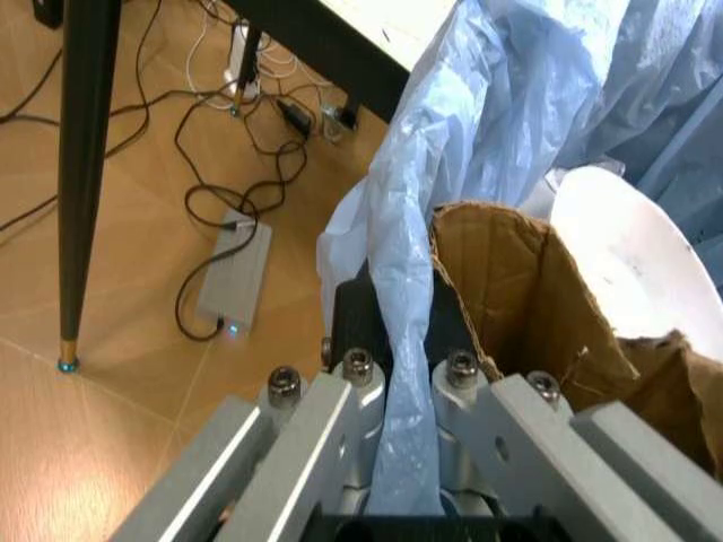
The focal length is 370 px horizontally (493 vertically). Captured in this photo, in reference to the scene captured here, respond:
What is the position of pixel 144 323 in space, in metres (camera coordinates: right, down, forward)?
(-0.517, 0.083, 0.871)

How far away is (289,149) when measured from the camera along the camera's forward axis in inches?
52.23

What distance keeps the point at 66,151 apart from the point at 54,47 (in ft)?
2.86

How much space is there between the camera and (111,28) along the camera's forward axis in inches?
15.55

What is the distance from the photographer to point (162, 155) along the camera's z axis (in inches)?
42.56

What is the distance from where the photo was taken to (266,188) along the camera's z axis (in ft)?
3.95

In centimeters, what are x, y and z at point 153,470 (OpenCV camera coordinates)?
(-42.8, 29.9, 75.2)

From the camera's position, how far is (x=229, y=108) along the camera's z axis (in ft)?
4.19

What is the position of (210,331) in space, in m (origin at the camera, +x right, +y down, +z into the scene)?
(-0.380, 0.104, 0.930)

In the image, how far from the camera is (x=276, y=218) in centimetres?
117.1

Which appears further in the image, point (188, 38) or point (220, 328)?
point (188, 38)

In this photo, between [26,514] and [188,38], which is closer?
[26,514]

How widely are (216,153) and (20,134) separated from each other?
0.47 meters

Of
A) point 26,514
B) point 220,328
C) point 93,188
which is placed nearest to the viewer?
point 93,188

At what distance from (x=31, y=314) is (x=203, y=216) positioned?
42.3 cm

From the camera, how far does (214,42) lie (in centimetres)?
138.1

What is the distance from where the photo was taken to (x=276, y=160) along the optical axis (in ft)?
4.18

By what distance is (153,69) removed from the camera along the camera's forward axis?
1.20 metres

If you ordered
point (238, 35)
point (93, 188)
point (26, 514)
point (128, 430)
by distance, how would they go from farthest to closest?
point (238, 35) > point (128, 430) > point (26, 514) > point (93, 188)

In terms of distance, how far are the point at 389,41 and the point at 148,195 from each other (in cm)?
96.3

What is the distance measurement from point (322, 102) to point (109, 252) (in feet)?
3.00

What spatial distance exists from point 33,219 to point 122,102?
382mm

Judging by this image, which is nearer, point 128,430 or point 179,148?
point 128,430
